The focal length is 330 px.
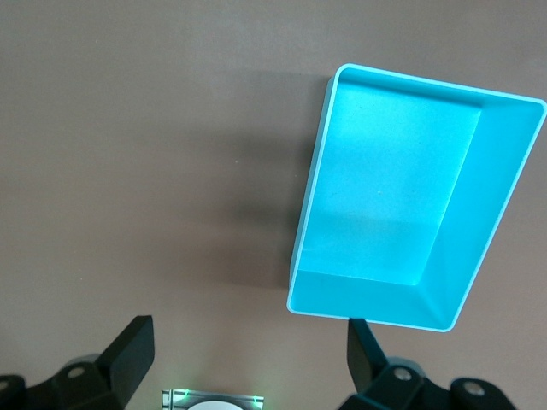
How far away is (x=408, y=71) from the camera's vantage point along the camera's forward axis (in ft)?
1.445

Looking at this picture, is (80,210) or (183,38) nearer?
(183,38)

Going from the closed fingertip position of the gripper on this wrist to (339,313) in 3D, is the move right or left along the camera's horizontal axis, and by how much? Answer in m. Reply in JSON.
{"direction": "right", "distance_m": 0.100}

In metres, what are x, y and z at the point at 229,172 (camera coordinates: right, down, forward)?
(-0.068, -0.049, 0.486)

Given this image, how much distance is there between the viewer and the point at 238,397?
64.1 cm

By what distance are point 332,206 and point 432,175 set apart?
154 millimetres

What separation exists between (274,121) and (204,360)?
1.472 feet

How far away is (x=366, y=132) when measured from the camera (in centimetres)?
46.7

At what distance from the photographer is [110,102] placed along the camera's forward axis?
1.475 ft

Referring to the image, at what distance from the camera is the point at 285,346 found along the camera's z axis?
1.961 feet

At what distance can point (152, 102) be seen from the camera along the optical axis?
0.451 m

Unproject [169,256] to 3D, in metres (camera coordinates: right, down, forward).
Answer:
(-0.170, 0.081, 0.532)

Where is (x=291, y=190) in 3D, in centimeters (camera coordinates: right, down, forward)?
(2.4, -2.3, 49.6)

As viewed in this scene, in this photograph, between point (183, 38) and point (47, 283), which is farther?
point (47, 283)

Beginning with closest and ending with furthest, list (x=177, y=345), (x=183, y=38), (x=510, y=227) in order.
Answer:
(x=183, y=38), (x=510, y=227), (x=177, y=345)

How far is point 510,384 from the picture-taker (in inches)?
25.04

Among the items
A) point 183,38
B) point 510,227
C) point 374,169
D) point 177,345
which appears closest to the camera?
point 183,38

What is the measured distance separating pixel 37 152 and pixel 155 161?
171 millimetres

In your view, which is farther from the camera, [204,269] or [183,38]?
[204,269]

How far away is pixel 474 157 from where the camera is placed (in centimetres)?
46.0

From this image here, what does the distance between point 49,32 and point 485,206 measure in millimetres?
605

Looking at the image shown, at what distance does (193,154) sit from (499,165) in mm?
406

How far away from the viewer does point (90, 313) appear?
568 millimetres

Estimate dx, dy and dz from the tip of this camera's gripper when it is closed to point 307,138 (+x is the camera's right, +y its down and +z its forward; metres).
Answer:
(0.056, -0.156, 0.306)

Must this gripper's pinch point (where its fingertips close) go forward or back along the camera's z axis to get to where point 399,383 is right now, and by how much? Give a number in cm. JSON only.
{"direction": "back", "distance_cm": 6.4}

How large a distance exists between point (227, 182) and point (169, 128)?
0.111 metres

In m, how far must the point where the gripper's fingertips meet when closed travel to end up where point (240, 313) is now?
0.430
